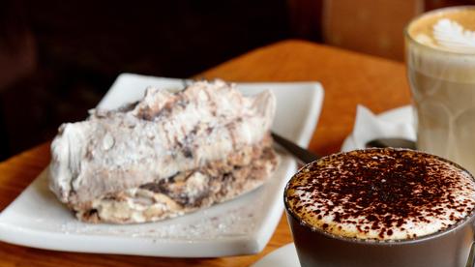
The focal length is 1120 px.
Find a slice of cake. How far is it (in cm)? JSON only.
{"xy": [163, 154], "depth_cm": 59.4}
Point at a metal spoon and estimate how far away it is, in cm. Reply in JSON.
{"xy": [413, 144], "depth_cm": 68.2}
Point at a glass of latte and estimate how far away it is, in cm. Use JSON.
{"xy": [473, 85], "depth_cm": 61.4}
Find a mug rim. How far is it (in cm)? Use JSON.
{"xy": [395, 241], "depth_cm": 45.8}
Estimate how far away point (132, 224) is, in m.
0.59
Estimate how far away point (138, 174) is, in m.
0.59
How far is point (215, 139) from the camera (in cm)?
60.9
